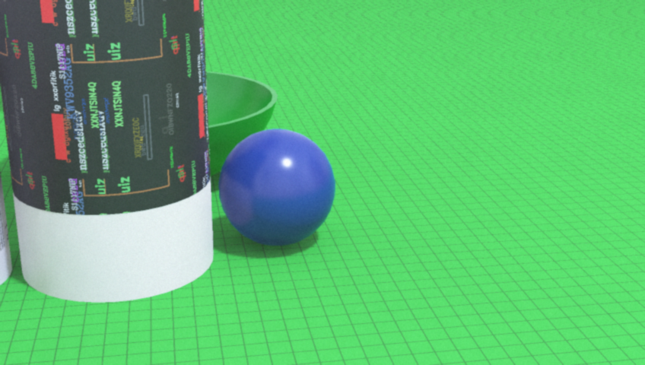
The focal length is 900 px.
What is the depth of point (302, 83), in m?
0.77
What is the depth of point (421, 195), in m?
0.51
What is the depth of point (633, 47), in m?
0.93
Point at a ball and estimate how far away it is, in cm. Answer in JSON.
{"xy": [277, 187], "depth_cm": 40.9}
